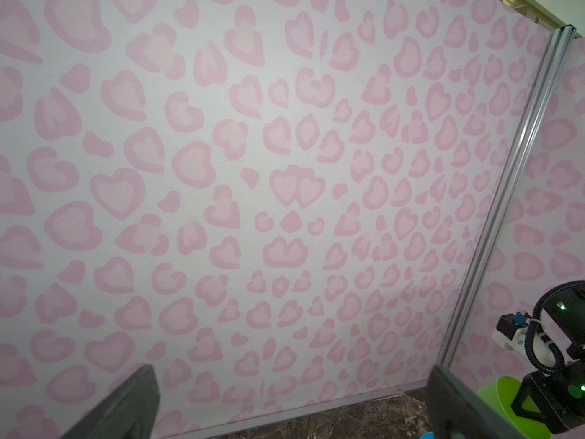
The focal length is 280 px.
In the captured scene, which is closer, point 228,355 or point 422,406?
point 228,355

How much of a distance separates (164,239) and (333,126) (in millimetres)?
368

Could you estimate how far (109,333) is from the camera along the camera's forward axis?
475mm

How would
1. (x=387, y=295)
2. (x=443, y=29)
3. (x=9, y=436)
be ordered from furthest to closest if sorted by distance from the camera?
(x=387, y=295), (x=443, y=29), (x=9, y=436)

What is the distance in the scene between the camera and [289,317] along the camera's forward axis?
62.2 centimetres

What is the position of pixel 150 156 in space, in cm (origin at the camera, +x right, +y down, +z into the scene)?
(-22.2, -9.2, 43.6)

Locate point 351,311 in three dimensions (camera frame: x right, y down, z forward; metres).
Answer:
(0.143, 0.211, 0.692)

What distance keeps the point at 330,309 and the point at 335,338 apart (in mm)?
85

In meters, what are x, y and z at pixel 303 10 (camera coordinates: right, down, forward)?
(0.018, -0.328, 0.475)

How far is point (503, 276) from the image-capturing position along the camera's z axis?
2.556 ft

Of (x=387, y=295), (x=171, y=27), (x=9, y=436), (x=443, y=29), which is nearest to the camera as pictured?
(x=171, y=27)

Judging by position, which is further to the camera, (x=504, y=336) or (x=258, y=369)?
(x=258, y=369)

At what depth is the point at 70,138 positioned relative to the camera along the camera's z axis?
389 mm

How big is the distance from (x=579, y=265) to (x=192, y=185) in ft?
2.800

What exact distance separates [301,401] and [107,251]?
557 mm

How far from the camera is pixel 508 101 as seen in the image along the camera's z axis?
71.2cm

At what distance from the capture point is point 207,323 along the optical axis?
546mm

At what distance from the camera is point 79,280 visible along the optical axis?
0.437 m

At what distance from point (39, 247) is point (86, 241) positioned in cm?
5.8

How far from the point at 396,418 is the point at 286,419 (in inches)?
11.34

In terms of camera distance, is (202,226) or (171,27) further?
(202,226)

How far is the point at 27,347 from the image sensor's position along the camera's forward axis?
0.431 m

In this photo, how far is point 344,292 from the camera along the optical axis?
669 mm
